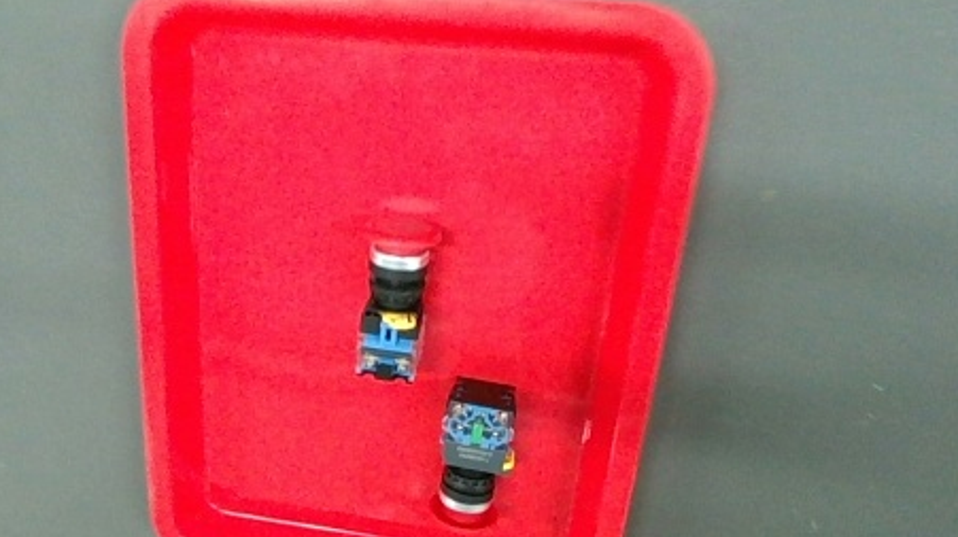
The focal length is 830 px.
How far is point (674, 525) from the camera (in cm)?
45.5
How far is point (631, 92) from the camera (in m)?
0.376
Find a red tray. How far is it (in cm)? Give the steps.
Position in the image: (302, 113)
Edges: (139, 284), (667, 318)
Apparent span = sqrt((667 - 139)^2 + (318 - 284)^2) = 529 px
Physical span: about 26.6 cm
Depth = focal length * physical span / apparent span = 830 * 26.6 / 529 = 41.7 cm
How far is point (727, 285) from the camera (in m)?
0.402
